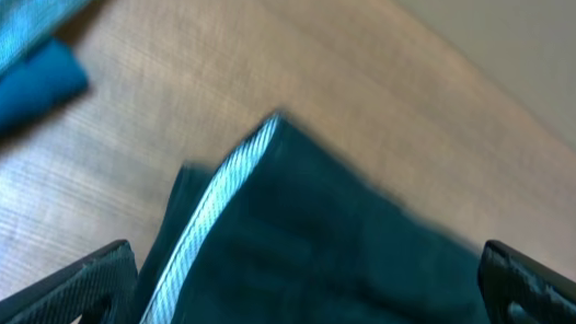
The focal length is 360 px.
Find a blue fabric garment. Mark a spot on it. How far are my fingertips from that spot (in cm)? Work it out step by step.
Where the fingertips would meet: pixel (307, 259), depth ≈ 9.5 cm
Blue fabric garment: pixel (45, 79), depth ≈ 14.2 cm
Forward = object depth - fingertip depth = 14.2 - 9.5 = 4.7 cm
Right of the fingertips ≈ -10.6 cm
Down from the fingertips ≈ -5.6 cm
Distance = √(forward² + right² + down²) = √(4.7² + (-10.6)² + (-5.6)²) = 12.9 cm
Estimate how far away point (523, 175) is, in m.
0.313
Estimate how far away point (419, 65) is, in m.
0.299
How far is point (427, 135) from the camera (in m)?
0.269
